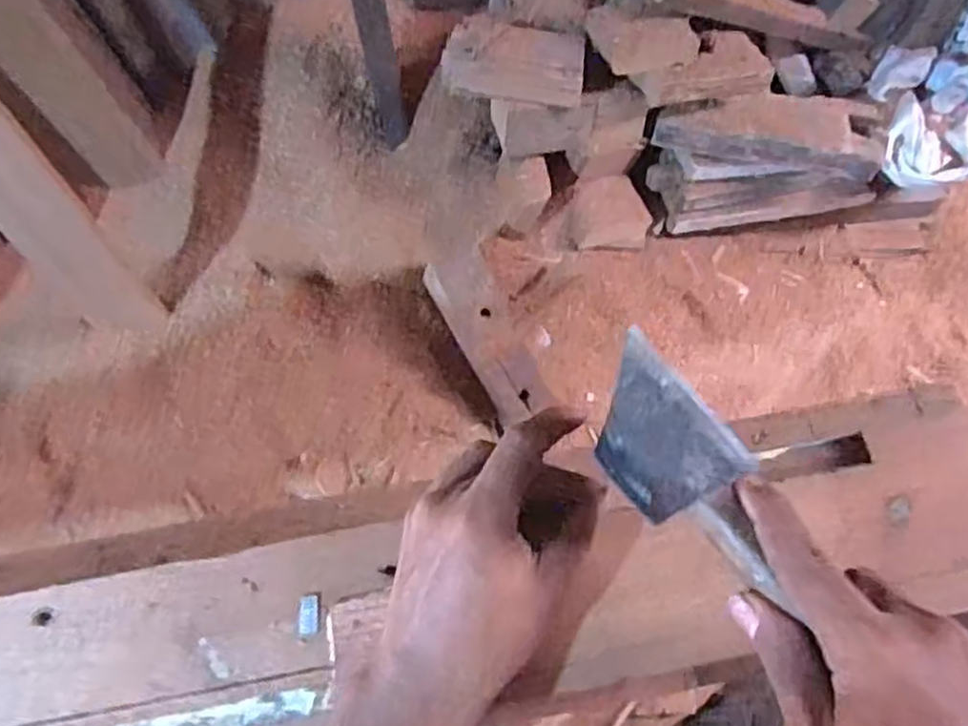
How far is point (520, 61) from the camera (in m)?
1.030
